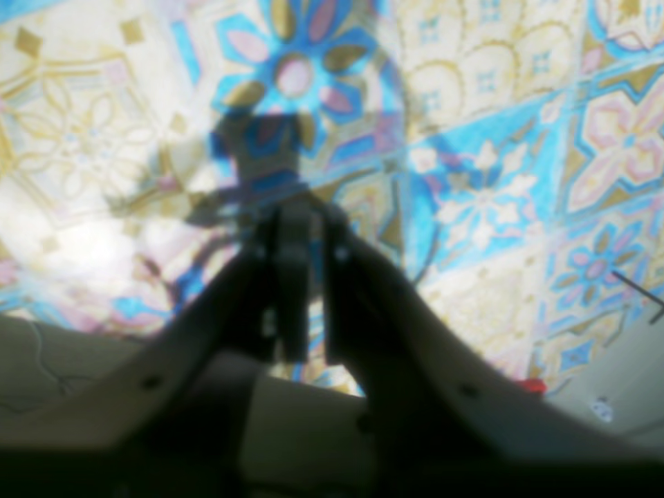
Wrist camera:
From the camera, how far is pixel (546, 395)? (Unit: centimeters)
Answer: Around 34.1 cm
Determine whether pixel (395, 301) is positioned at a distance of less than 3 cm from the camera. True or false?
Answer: False
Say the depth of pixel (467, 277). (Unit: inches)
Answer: Around 9.4 in
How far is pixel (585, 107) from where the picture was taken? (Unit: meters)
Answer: Around 0.206 m
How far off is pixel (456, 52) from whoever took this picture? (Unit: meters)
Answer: Around 0.169 m
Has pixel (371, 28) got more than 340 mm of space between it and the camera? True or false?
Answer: False
